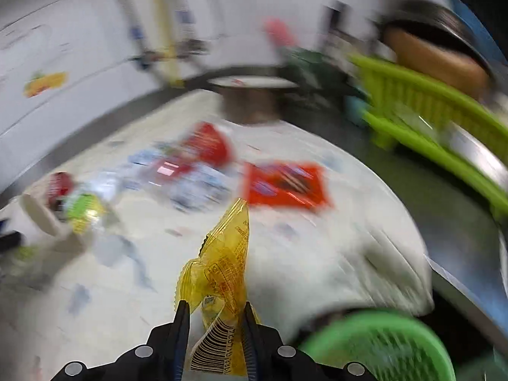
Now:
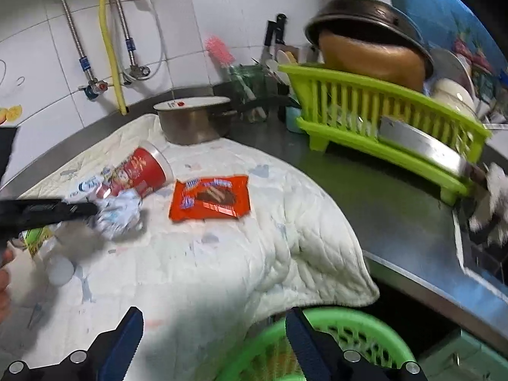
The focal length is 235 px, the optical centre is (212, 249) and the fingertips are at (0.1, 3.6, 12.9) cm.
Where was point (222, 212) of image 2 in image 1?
[299, 202]
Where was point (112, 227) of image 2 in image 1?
[178, 206]
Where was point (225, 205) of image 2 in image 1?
[302, 196]
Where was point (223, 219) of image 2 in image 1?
[297, 210]
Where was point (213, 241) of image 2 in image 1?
[288, 233]
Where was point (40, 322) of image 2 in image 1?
[85, 308]
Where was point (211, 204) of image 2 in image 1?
[288, 193]
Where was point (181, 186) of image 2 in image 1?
[254, 169]
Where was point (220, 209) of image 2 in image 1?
[297, 199]
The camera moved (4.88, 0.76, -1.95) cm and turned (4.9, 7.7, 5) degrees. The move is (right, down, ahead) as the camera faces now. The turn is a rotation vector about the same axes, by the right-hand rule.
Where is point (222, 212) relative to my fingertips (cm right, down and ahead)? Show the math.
In image 1: (299, 202)
Lens distortion: too large to triangulate
Estimated depth ≈ 28.8 cm
Right of the camera = (x − centre x) × depth / focal length = (222 − 212) × 28.8 / 235 = 1.2 cm
Down from the camera = (y − centre y) × depth / focal length = (212 − 249) × 28.8 / 235 = -4.5 cm
Offset = (right, down, depth) − fingertips = (1.2, -4.5, 28.8) − (0.1, 3.6, 12.9) = (1.1, -8.1, 15.9) cm
Between the fingers? no
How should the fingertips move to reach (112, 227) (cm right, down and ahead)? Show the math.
In image 1: (178, 206)
Lens distortion: too large to triangulate
Estimated depth ≈ 25.9 cm
Right of the camera ≈ -11.8 cm
Down from the camera ≈ -2.6 cm
Offset = (right, down, depth) − fingertips = (-11.8, -2.6, 25.9) − (0.1, 3.6, 12.9) = (-11.9, -6.2, 13.0) cm
Between the fingers? no
